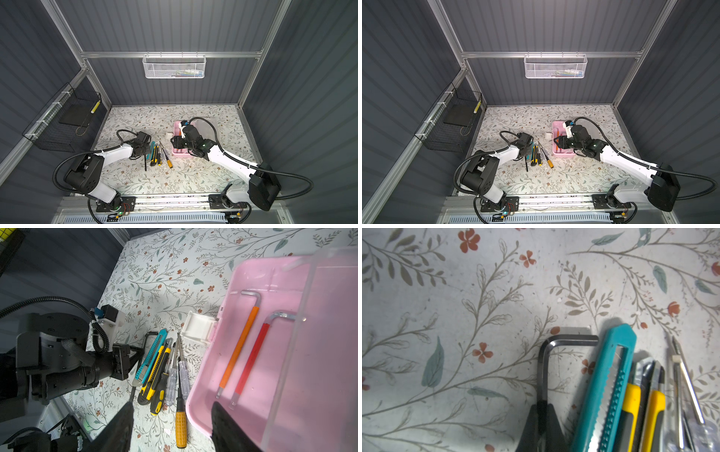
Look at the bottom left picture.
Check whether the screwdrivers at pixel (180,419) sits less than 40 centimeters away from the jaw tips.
Yes.
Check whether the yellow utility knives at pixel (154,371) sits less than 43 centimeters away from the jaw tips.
Yes.
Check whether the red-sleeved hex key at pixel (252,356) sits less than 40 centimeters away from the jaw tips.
Yes.
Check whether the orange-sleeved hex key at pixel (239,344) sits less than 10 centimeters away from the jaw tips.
No.
